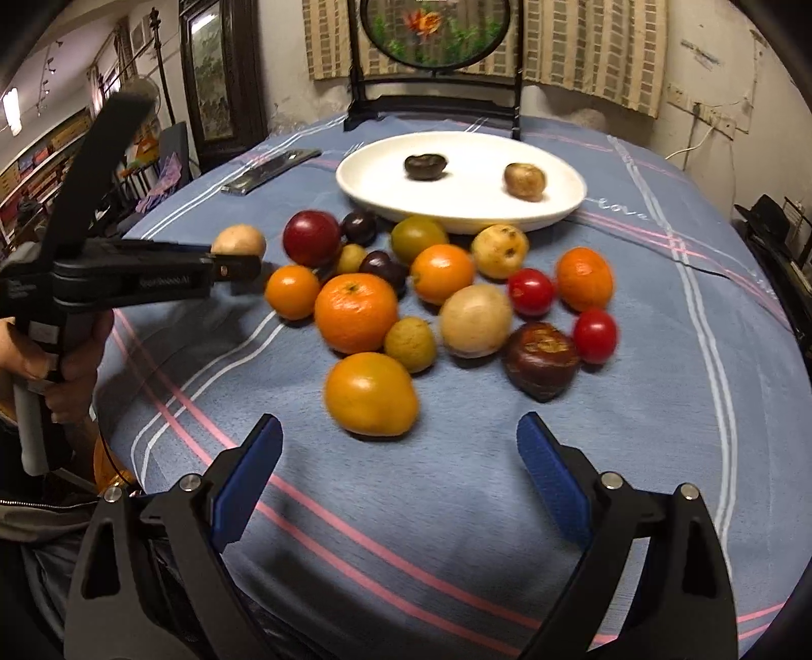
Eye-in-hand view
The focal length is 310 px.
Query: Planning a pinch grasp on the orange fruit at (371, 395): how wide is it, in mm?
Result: Probably around 40 mm.
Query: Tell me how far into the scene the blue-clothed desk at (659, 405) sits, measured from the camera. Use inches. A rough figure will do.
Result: Estimated at 5 in.
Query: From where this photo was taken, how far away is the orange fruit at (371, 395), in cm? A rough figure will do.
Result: Estimated at 12 cm.
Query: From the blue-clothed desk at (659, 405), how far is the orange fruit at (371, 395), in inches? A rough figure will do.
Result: Estimated: 6 in.
